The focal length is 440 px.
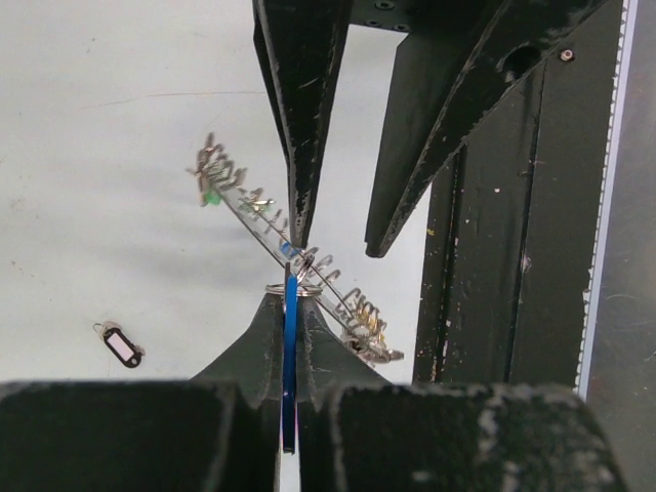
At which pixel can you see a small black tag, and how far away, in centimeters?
[121,346], 44.1 centimeters

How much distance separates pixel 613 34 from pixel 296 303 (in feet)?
1.385

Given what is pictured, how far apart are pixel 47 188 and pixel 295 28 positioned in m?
0.452

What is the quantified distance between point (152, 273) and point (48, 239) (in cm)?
12.2

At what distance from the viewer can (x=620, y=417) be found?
412 millimetres

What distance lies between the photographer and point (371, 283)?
1.400 feet

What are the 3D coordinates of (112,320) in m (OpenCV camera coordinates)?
(-0.226, 0.078, 0.445)

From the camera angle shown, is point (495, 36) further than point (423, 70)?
No

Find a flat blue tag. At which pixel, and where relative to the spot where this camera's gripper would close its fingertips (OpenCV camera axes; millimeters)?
(289, 349), offset (4, 3, -52)

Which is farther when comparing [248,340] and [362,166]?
[362,166]

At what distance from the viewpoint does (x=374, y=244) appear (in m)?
0.155

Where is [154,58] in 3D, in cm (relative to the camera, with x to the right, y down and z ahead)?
(-17.5, -18.8, 42.9)

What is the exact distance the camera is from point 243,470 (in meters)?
0.047

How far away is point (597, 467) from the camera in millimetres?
32

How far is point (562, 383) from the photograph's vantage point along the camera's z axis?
1.356ft

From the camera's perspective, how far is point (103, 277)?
1.456ft

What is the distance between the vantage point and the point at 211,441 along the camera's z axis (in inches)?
1.28

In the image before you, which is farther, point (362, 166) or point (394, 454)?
point (362, 166)

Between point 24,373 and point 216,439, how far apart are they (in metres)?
0.547
